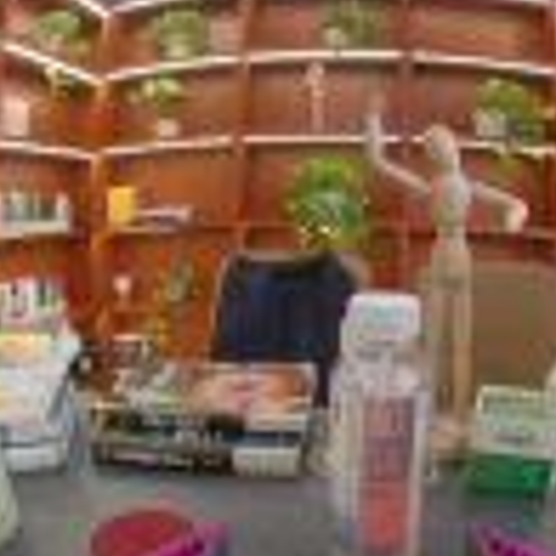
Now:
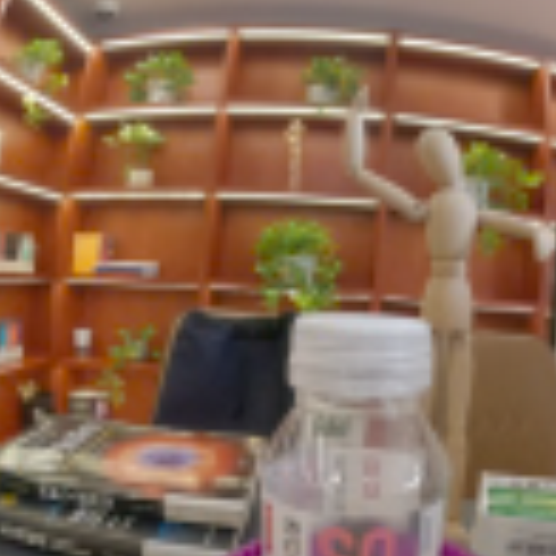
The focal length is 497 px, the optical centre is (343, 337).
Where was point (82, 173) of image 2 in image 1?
[109, 129]
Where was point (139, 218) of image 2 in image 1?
[169, 167]
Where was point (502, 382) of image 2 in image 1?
[518, 309]
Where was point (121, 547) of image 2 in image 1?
[217, 454]
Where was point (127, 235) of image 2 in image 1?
[159, 184]
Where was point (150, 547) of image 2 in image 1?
[239, 452]
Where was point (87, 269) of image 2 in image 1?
[123, 220]
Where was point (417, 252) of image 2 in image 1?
hidden
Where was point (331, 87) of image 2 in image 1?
[348, 31]
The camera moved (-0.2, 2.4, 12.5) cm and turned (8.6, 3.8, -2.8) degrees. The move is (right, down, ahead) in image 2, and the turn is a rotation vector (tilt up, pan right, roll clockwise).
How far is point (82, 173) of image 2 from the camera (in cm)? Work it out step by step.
Same point in image 1: (109, 129)
Lens distortion: too large to triangulate
Estimated depth ≈ 224.5 cm
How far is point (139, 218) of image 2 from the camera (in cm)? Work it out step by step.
Same point in image 1: (169, 167)
Lens distortion: too large to triangulate
Estimated depth ≈ 234.5 cm
